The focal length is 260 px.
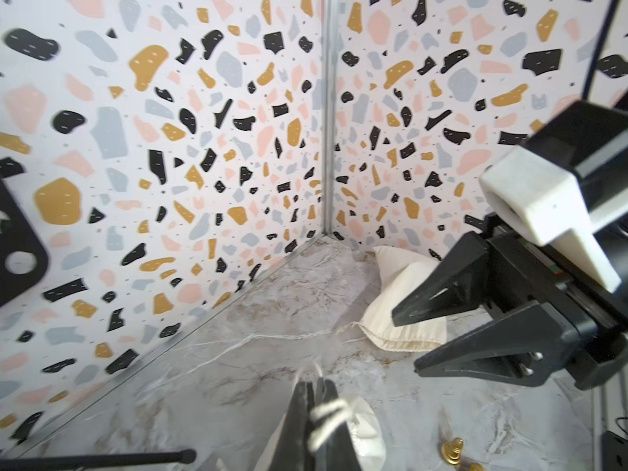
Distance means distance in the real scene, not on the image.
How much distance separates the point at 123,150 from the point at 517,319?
0.538 meters

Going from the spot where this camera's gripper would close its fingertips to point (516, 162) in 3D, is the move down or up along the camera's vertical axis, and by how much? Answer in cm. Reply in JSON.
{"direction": "up", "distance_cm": 8.4}

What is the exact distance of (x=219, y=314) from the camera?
2.070 feet

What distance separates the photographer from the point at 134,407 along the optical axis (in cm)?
46.6

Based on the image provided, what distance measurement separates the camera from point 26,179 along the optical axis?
358 millimetres

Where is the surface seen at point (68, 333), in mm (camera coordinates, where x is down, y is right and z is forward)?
(156, -416, 444)

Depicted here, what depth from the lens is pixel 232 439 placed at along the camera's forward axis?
1.401 ft

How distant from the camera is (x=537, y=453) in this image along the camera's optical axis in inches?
16.06

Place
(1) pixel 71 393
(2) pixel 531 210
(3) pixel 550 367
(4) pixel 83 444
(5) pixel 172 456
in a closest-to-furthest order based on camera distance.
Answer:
1. (2) pixel 531 210
2. (3) pixel 550 367
3. (5) pixel 172 456
4. (4) pixel 83 444
5. (1) pixel 71 393

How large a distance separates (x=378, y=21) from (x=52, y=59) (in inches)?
23.11

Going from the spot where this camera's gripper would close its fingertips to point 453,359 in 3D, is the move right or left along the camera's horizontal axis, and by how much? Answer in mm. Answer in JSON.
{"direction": "right", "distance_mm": 84}

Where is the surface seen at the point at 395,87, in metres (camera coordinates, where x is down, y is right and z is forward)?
(-0.327, 0.192, 0.634)

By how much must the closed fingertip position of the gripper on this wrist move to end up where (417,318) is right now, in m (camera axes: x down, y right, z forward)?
(0.006, 0.078, 0.104)

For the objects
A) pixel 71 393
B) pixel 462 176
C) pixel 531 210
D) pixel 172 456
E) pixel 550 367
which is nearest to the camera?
pixel 531 210

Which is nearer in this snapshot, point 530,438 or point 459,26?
point 530,438

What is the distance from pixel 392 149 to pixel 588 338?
24.75 inches

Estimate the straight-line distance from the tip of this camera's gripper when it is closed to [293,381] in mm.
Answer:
463

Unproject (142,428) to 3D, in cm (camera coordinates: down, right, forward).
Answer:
(30.7, -29.1, 43.8)

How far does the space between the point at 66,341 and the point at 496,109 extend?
887 mm

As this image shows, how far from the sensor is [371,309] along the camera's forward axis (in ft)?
1.760

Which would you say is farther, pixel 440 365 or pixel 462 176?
pixel 462 176

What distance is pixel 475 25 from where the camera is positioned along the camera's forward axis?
500 millimetres

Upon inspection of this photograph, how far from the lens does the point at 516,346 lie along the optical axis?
0.142 metres

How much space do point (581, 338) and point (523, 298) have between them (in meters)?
0.035

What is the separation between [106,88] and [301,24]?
1.409ft

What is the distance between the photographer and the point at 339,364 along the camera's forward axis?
0.531 m

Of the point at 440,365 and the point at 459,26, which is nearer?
the point at 440,365
